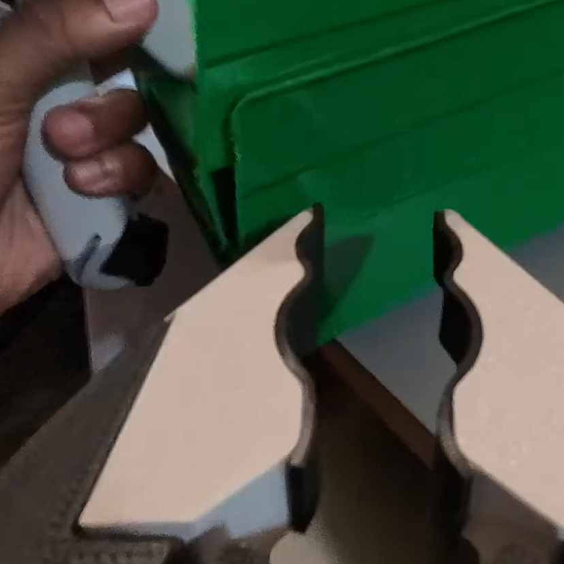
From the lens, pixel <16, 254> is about 21 cm away.
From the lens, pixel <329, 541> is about 23 cm away.
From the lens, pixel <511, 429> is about 7 cm away.
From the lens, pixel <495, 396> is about 8 cm away.
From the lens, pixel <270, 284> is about 10 cm away.
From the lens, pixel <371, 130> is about 15 cm away.
